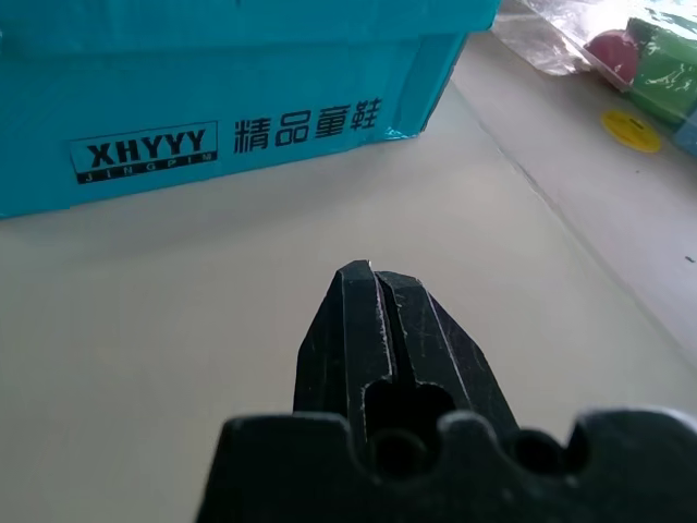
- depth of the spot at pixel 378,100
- 22.1 cm
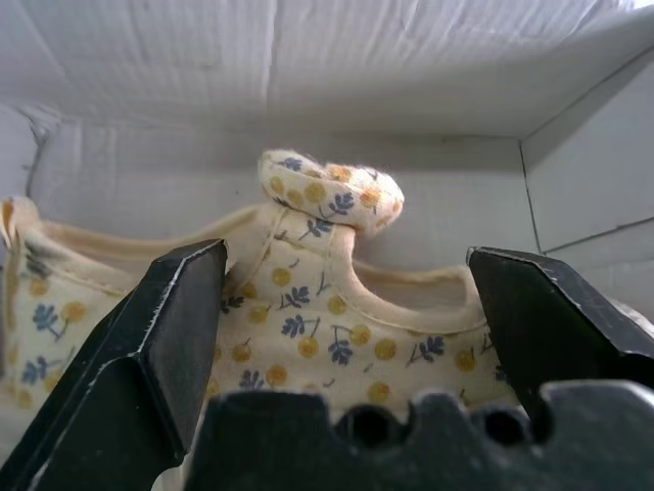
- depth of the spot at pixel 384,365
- 9.5 cm
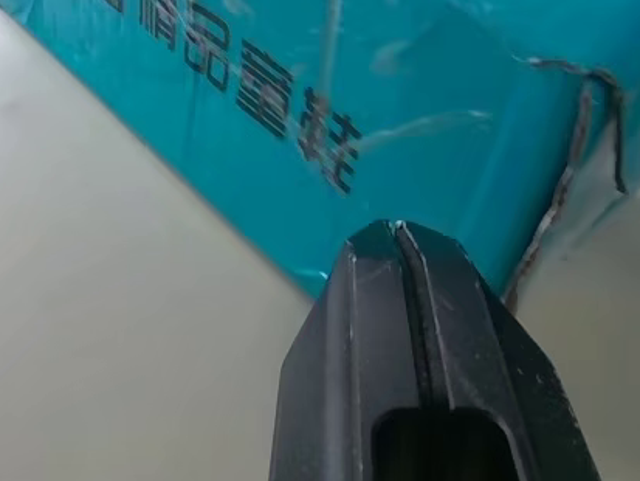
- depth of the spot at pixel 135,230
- 15.6 cm
